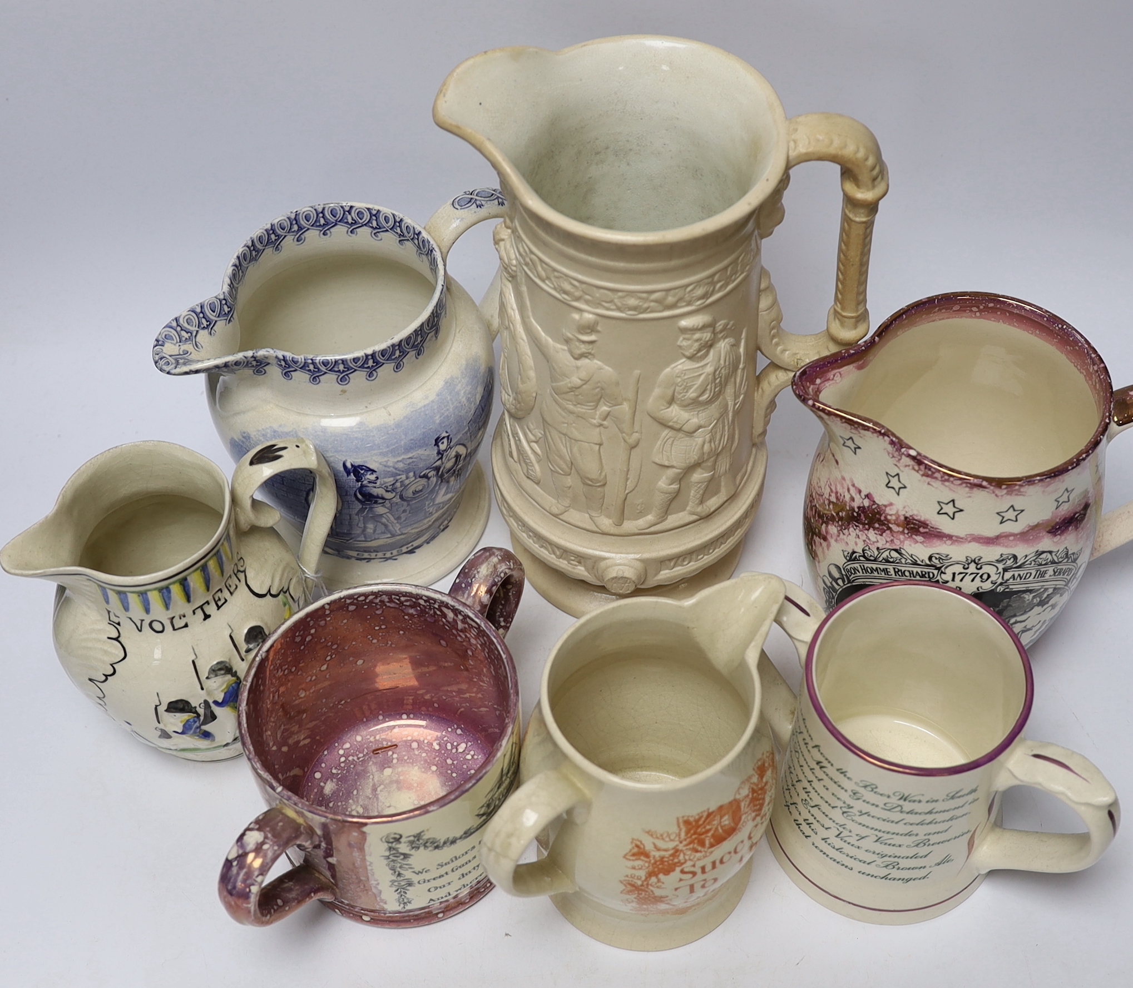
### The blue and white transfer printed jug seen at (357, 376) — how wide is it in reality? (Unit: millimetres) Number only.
171

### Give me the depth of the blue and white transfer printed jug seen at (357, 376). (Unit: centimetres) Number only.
79.6

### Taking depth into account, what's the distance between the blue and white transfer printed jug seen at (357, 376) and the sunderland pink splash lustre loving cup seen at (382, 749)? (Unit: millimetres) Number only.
158

